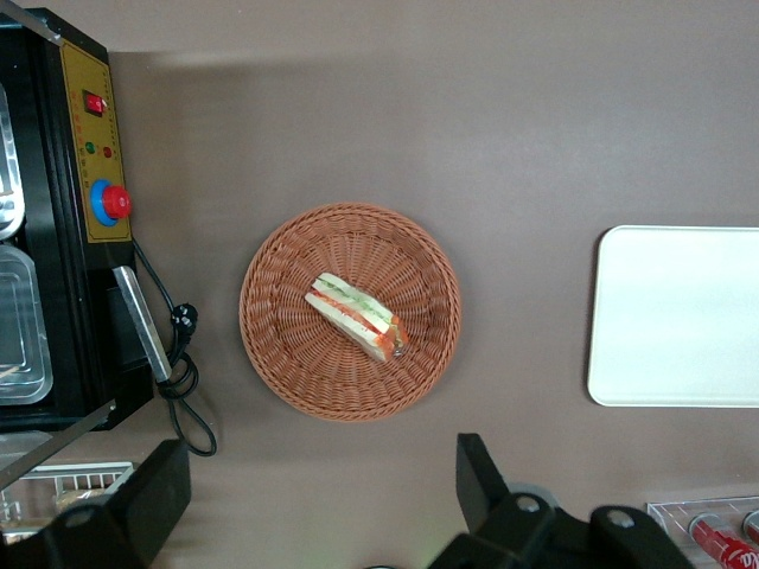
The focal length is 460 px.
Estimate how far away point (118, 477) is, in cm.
67.4
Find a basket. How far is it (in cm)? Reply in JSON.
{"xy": [364, 243], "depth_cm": 64.4}
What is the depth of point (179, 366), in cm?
67.4
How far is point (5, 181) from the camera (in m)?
0.49
